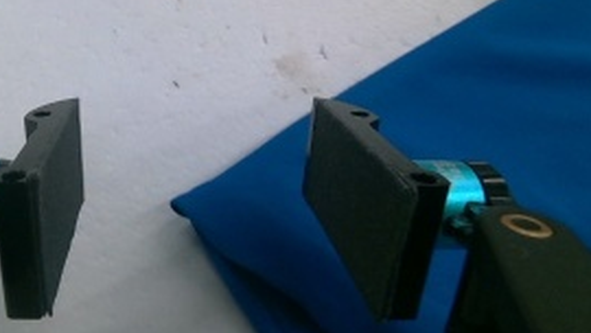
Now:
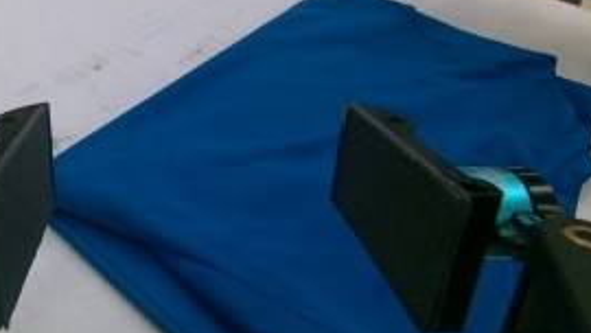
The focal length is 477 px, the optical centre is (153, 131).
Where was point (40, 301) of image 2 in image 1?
[120, 229]
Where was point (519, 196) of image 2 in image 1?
on the gripper
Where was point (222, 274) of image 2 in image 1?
hidden
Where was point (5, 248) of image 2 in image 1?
on the gripper
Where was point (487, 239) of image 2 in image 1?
on the gripper
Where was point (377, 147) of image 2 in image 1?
on the gripper
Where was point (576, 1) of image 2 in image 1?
out of view
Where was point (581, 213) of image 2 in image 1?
out of view
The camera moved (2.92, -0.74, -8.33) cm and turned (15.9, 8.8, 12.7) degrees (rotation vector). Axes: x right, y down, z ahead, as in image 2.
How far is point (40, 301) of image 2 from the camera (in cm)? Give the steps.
Same point in image 1: (120, 229)
Lens distortion: small
Without the rotation = (120, 229) rotated by (-15.9, -8.8, -12.7) degrees = (79, 397)
Disparity in y = 397 − 301 = 96 px
Pixels from centre = 397 − 131 = 266 px
Depth = (focal length × move down − pixels from centre × move ahead) ÷ disparity = (477 × (-0.74) − 266 × (-8.33)) ÷ 96 = (-352.98 − (-2215.78)) ÷ 96 = 1862.8 ÷ 96 = 19.4 cm
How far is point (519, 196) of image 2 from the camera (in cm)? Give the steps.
Same point in image 1: it moves with the camera, so can't triangulate
Depth ≈ 7.6 cm
